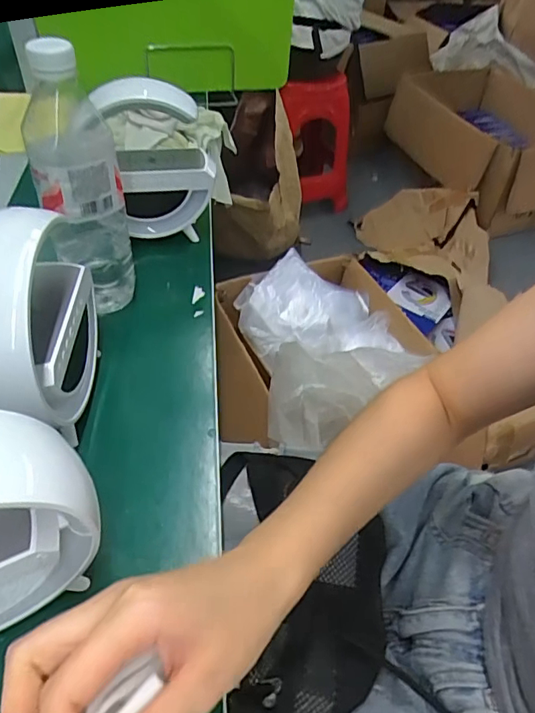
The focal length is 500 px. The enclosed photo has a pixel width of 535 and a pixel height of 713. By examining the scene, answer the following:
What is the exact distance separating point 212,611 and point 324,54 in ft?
5.59

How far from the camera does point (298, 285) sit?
117.6 cm

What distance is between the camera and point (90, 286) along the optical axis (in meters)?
0.41

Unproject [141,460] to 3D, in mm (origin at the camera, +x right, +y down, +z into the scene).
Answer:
(-97, 80, 383)

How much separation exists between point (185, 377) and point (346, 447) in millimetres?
164

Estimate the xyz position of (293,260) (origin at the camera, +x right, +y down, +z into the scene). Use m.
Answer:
(0.063, -0.229, 1.185)

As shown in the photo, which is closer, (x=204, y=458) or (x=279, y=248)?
(x=204, y=458)

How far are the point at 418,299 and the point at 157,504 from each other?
1118 millimetres

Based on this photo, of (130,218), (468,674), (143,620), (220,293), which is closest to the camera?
(143,620)

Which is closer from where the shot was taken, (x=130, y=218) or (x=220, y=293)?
(x=130, y=218)

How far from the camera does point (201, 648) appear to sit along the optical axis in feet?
0.72

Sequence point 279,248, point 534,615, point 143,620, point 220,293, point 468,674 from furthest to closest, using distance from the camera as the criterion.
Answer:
1. point 279,248
2. point 220,293
3. point 468,674
4. point 534,615
5. point 143,620

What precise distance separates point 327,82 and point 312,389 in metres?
1.26

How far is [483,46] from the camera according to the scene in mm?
2263

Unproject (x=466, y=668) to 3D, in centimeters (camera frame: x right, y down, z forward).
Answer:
(15.0, 23.6, 37.6)

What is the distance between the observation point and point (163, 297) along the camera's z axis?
515 millimetres

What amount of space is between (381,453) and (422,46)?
271.5cm

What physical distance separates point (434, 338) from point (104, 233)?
3.257 feet

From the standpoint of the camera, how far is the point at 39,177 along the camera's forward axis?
38.6 cm

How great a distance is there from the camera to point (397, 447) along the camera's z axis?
1.155 feet

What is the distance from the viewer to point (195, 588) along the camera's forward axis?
0.23m

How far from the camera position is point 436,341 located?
1.26 metres
